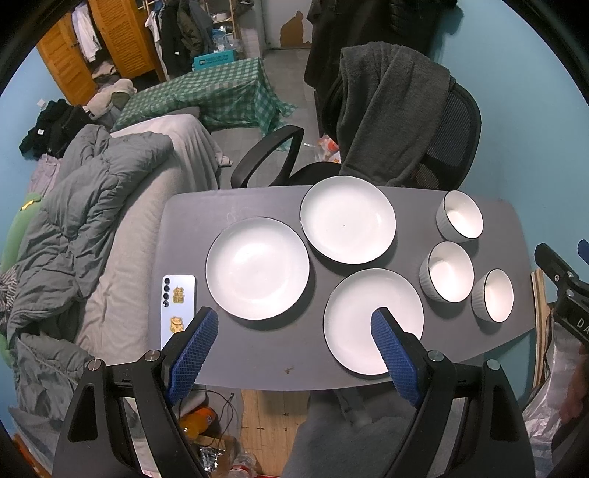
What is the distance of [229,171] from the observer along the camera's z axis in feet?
4.117

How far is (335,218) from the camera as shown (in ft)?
1.284

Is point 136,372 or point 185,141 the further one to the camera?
point 185,141

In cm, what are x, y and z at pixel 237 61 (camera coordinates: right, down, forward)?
(-40.1, -135.1, 118.4)

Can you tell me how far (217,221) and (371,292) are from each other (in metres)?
0.302

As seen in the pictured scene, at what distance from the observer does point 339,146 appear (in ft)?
2.035

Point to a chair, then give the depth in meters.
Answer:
[453, 140], 0.405 meters

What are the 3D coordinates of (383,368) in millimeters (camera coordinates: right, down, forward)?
(142, 188, 298)

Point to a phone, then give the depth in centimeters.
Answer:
[177, 311], 34.4 centimeters

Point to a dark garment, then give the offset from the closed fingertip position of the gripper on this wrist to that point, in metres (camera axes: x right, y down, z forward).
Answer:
[390, 110], offset (0.245, -0.380, 0.321)

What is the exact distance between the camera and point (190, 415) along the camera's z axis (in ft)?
2.300

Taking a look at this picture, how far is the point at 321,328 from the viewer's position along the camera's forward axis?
1.117 feet

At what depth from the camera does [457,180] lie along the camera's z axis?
0.435m

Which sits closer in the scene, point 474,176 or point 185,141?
point 474,176

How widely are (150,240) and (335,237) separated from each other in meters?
0.634

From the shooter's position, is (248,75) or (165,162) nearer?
(165,162)

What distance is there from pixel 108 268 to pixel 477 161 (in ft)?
4.499

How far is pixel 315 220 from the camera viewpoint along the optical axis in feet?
1.259

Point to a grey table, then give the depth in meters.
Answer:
(280,353), 0.327 meters

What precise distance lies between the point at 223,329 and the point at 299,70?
7.607 ft

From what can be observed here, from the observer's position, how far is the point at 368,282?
0.344 metres
